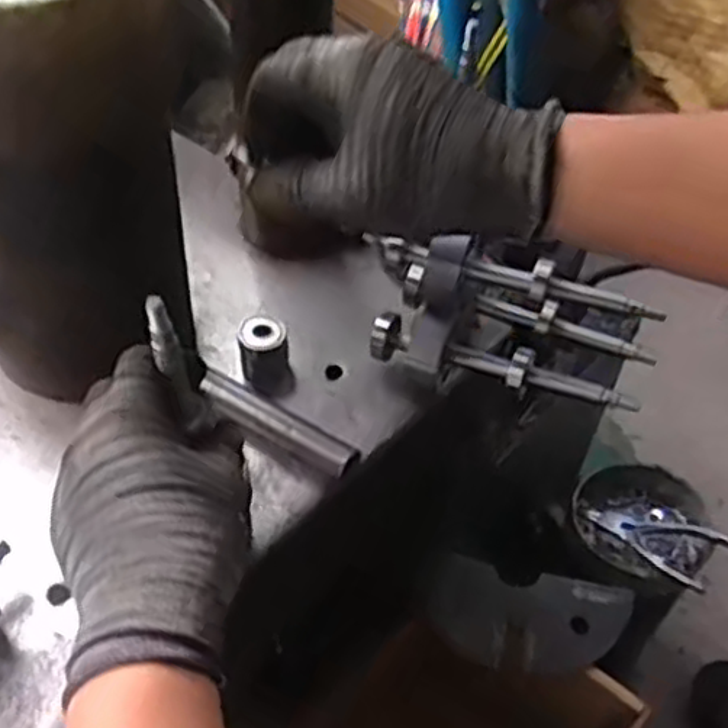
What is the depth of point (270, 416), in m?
0.537
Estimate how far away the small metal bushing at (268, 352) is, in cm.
57.1
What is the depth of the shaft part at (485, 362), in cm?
55.2
